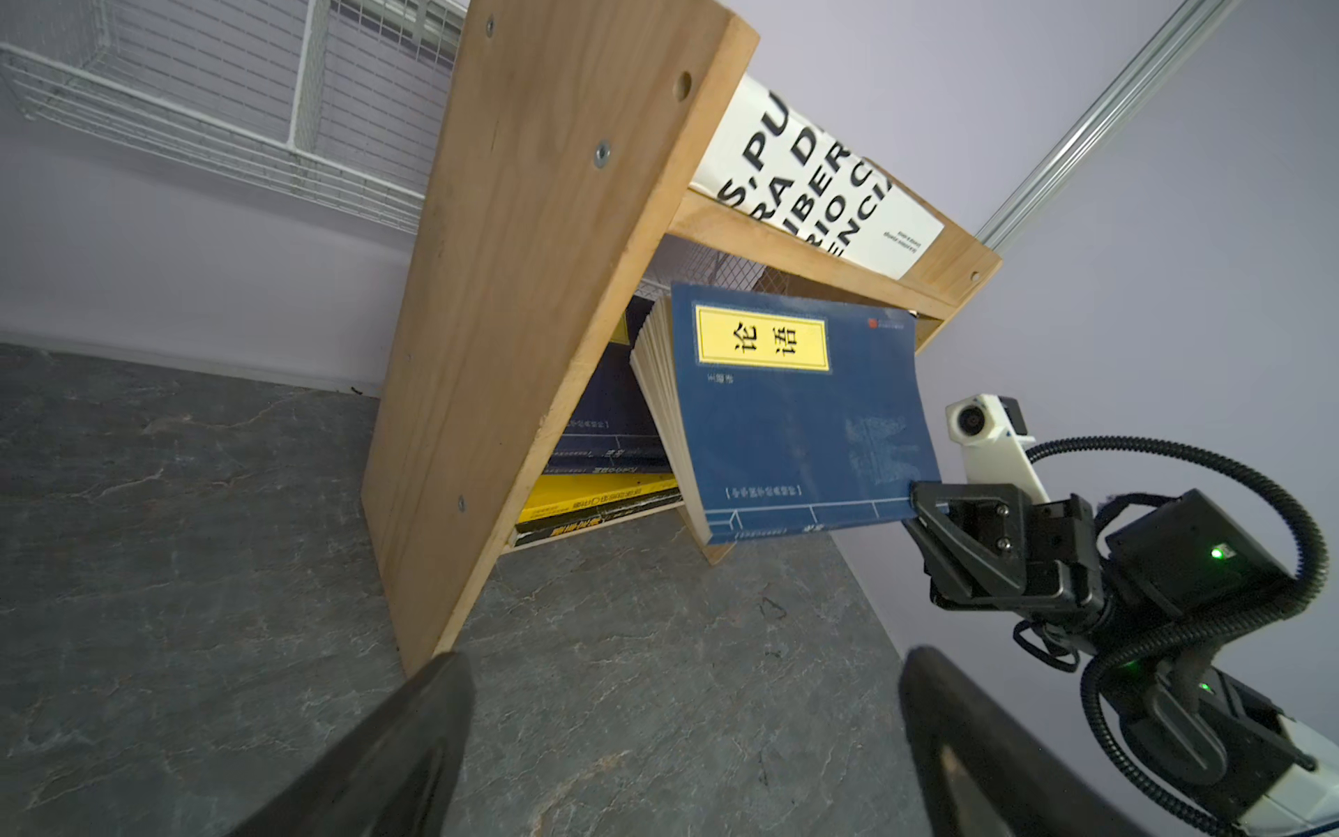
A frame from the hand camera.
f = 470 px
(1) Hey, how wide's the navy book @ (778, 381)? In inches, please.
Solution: 4.9
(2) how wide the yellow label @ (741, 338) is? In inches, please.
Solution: 1.2
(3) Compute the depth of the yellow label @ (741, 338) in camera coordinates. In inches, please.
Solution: 10.3
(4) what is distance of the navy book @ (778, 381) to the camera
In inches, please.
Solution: 10.4
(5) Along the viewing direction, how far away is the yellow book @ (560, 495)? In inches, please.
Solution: 11.8
